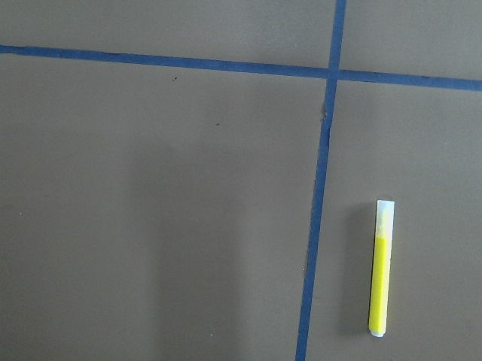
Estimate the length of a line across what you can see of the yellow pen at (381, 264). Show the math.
True span ~ 13.2 cm
Endpoints: (376, 336), (386, 201)
Span in the image = sqrt((386 - 376)**2 + (336 - 201)**2) = 135 px
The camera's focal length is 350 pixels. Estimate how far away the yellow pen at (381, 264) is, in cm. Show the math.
Distance = focal length * true span / span in the image = 350 * 13.2 / 135 = 34.2 cm
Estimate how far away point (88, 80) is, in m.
0.367
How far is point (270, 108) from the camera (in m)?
0.352
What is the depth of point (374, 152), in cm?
34.5
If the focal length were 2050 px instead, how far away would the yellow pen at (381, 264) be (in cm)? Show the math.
Distance = focal length * true span / span in the image = 2050 * 13.2 / 135 = 200.4 cm
